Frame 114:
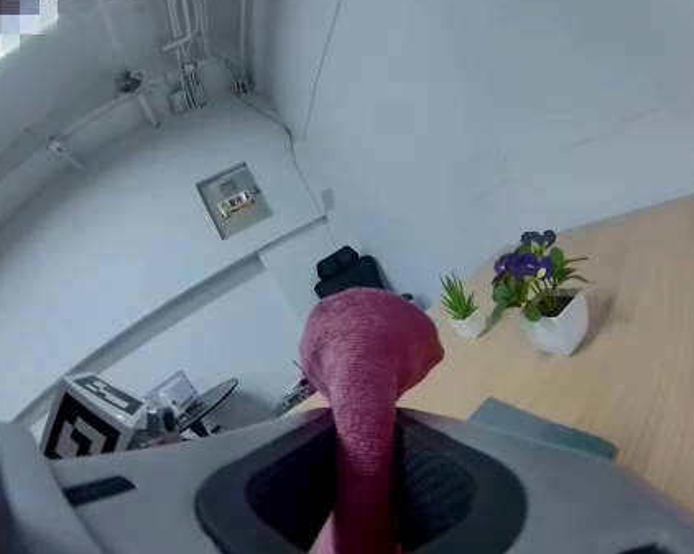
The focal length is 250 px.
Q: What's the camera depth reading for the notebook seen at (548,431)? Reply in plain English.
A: Around 0.16 meters.
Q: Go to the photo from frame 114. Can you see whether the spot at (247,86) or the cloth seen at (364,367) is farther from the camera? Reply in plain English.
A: The spot at (247,86), I'd say.
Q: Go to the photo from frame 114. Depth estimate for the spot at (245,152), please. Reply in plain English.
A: Estimated at 2.16 meters.
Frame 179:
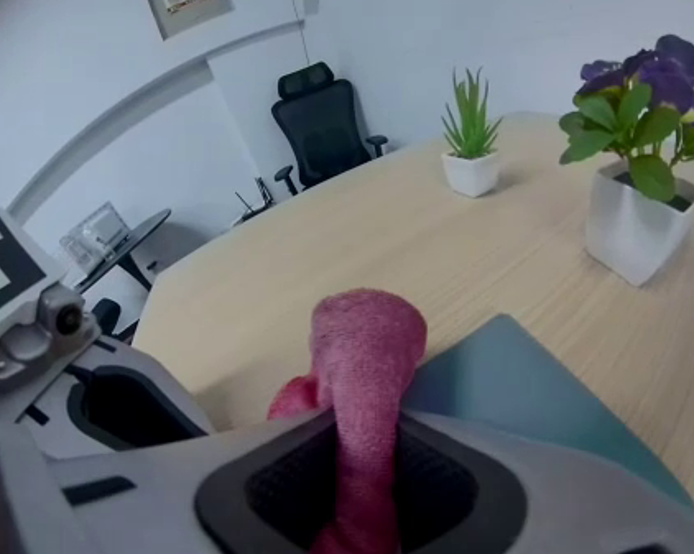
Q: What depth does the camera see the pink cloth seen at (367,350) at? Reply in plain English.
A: Depth: 0.09 meters.
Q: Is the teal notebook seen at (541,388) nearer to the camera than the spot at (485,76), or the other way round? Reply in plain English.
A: Looks like the teal notebook seen at (541,388).
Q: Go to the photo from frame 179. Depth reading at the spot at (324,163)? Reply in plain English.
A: Estimated at 1.61 meters.
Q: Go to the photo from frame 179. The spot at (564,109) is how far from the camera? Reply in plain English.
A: Looks like 0.47 meters.
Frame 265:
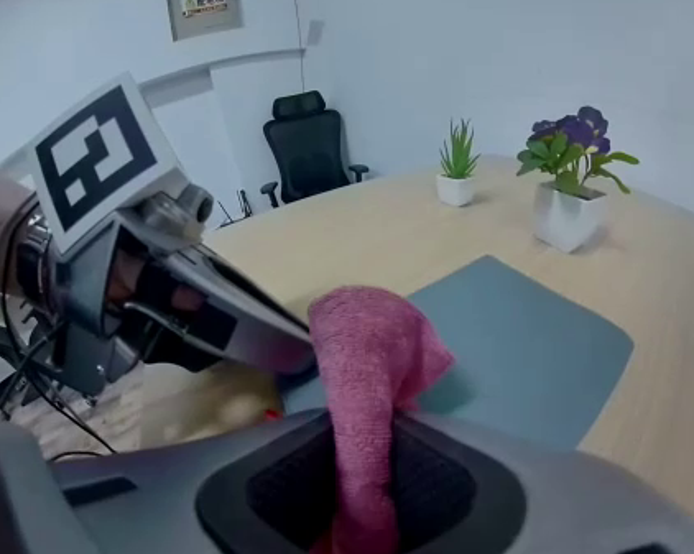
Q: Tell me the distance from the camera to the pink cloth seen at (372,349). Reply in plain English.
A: It's about 0.09 meters away.
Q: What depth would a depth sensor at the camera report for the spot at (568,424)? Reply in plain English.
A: The spot at (568,424) sits about 0.09 meters away.
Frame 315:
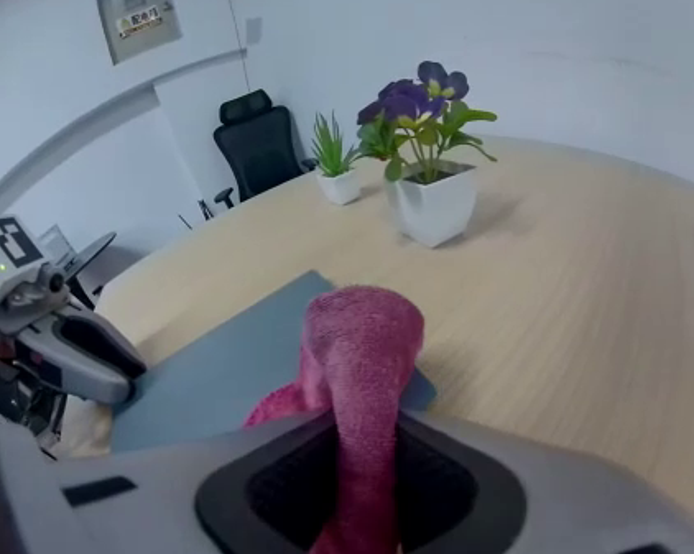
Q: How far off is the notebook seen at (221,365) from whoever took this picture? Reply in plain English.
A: About 0.17 meters.
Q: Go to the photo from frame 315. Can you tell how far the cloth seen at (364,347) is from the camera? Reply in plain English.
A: Approximately 0.09 meters.
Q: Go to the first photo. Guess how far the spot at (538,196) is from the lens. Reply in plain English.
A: That's 0.69 meters.
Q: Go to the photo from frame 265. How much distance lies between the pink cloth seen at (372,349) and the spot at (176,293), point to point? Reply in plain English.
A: About 0.09 meters, straight-line.
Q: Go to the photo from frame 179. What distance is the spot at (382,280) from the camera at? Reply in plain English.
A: Close to 0.21 meters.
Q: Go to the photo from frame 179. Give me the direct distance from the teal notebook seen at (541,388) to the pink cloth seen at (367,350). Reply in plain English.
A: 0.09 meters
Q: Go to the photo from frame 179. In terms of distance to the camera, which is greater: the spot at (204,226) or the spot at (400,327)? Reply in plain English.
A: Looks like the spot at (204,226).
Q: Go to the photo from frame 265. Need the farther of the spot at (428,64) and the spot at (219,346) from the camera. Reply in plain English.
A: The more distant is the spot at (428,64).
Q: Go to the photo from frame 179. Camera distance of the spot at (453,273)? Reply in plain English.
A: 0.19 meters from the camera.
